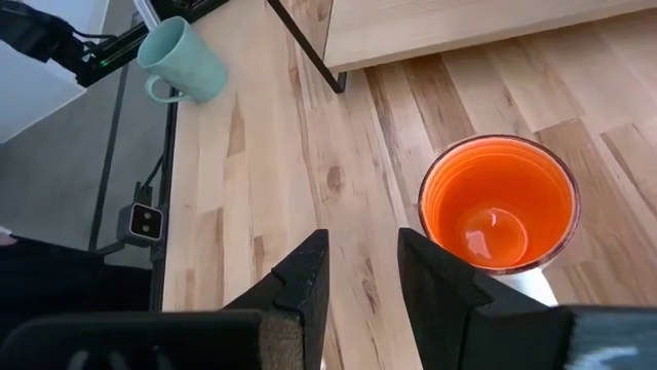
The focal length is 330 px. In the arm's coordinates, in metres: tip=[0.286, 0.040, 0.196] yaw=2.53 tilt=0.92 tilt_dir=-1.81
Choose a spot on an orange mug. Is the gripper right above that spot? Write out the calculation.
Orange mug: at (497, 206)
Going straight down, the gripper lands at: (453, 311)
Error right in the image ~ 0.048 m
Error up in the image ~ 0.075 m
Image right, in the arm's axes = (cos(yaw), sin(yaw)) = (cos(2.53), sin(2.53)) = (-0.819, 0.574)
Image up, in the arm's axes = (-sin(yaw), cos(yaw)) = (-0.574, -0.819)
Move = error right * image right + error up * image up = 0.048 * (-0.819, 0.574) + 0.075 * (-0.574, -0.819) = (-0.082, -0.034) m
Target = tip + move = (0.286, 0.040) + (-0.082, -0.034) = (0.204, 0.006) m
Length of the move = sqrt((-0.082)**2 + (-0.034)**2) = 0.089 m
Lined up (within 0.02 m)? 0.089 >= 0.02, so no
